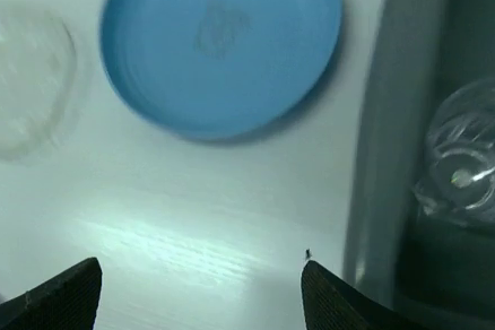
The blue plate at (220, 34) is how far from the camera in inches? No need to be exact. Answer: About 16 inches
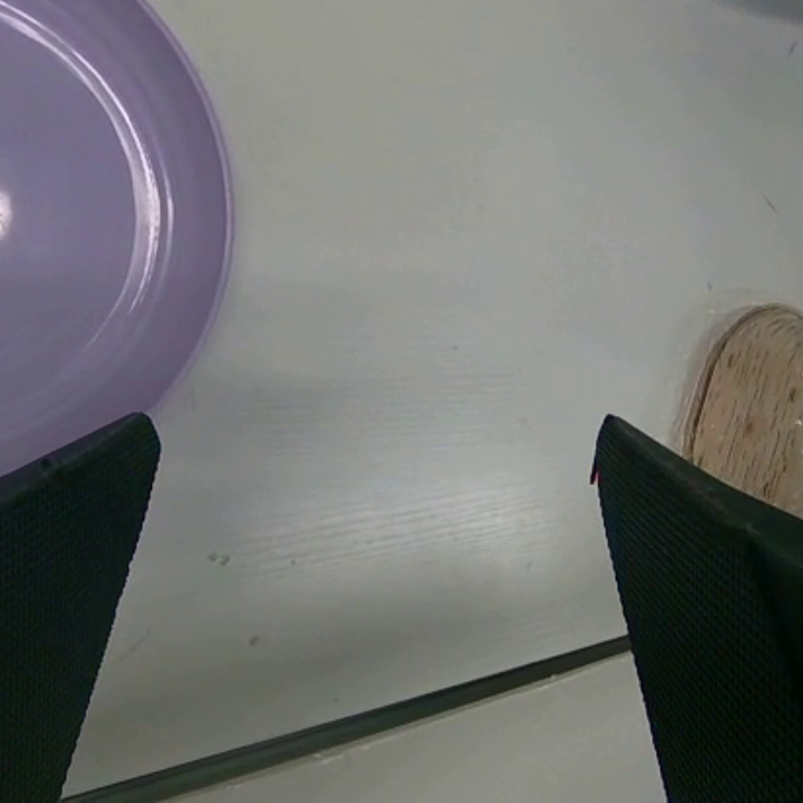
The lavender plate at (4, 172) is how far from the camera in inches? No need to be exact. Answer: About 10 inches
